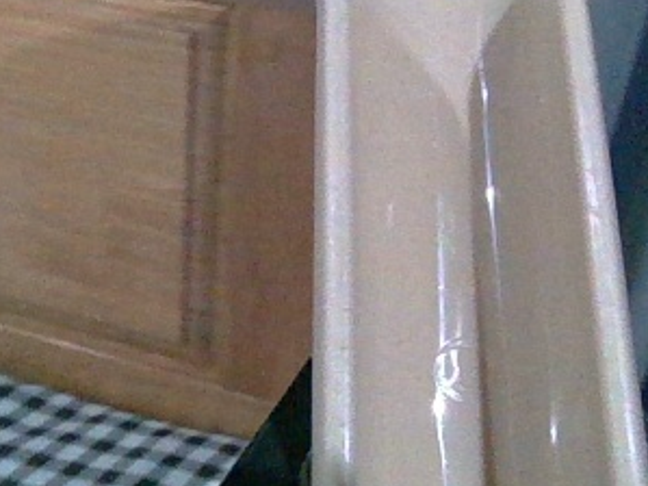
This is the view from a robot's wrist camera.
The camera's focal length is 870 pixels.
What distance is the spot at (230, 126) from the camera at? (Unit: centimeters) The camera is 45.7 cm from the spot at (230, 126).
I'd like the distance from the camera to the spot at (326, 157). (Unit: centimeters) Maybe 8.2 cm.
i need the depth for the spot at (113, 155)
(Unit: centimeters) 48.4 cm, roughly.
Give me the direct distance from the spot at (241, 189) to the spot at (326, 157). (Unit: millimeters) My estimate is 394 mm.
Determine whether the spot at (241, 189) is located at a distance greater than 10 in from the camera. Yes
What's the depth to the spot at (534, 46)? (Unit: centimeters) I'd say 9.0 cm.
